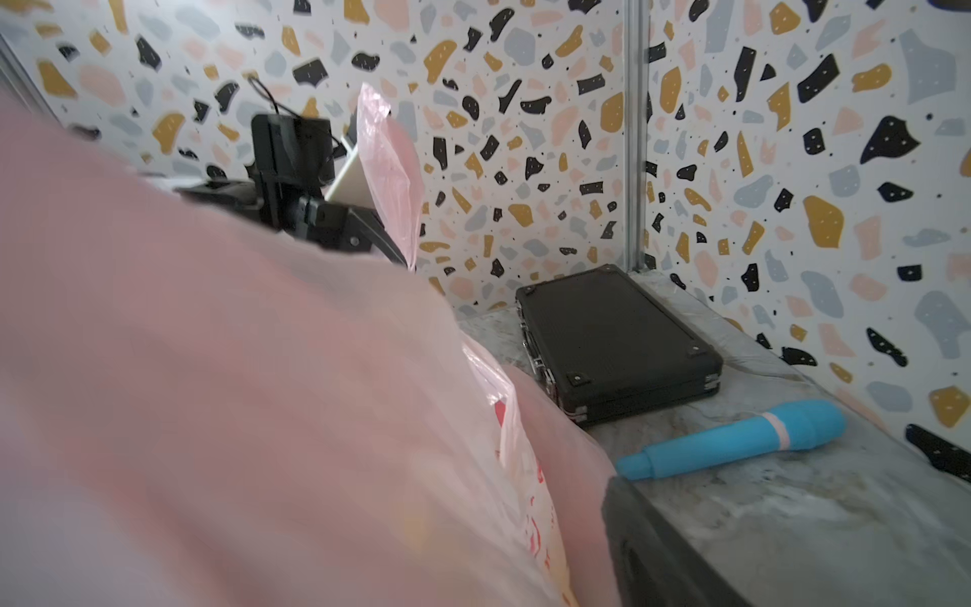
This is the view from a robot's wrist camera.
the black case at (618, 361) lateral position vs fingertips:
Right by 7.1 in
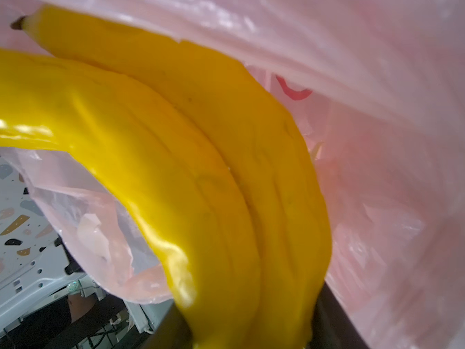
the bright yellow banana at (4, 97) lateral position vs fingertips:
Left by 2.5 in
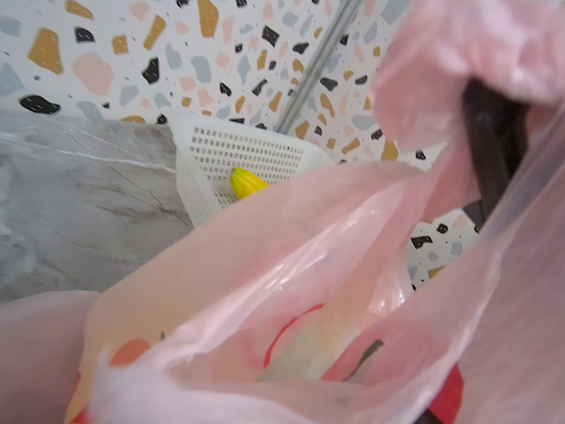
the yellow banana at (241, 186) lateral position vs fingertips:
Left by 2.0 in
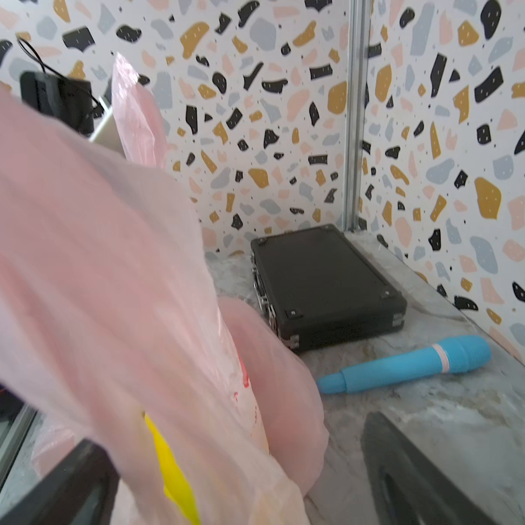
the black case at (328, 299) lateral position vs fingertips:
Right by 5.2 in
